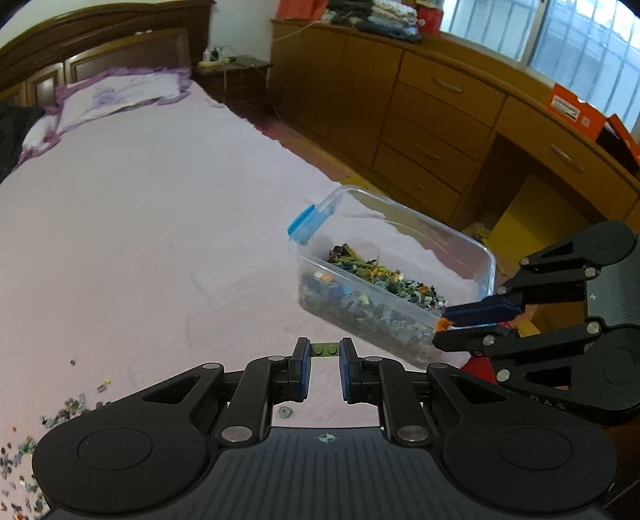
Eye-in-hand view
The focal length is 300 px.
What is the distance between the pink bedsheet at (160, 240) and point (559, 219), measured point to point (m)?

1.584 m

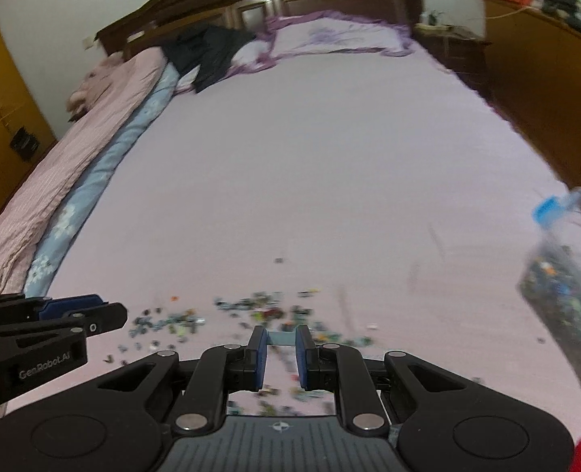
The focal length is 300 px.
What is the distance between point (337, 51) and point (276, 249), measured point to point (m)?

1.267 m

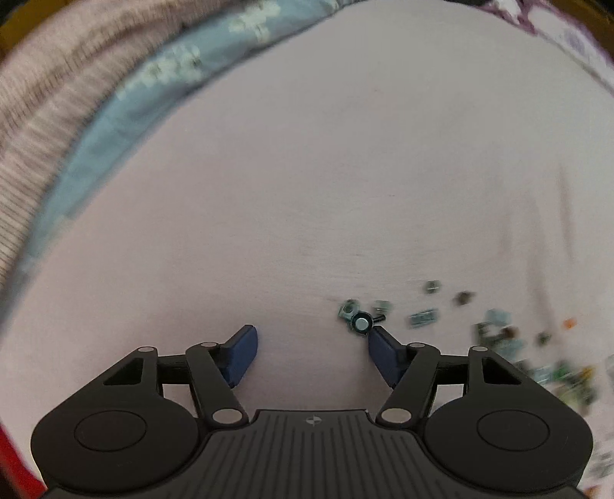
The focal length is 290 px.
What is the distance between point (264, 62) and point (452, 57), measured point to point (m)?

0.312 m

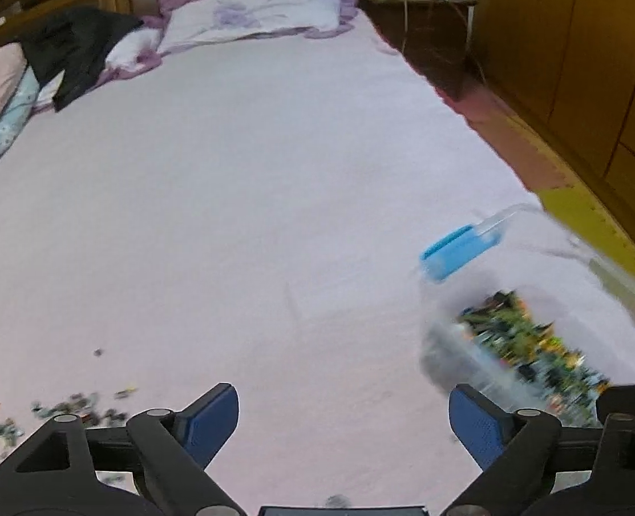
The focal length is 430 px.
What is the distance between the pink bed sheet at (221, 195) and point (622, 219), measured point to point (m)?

1.312 m

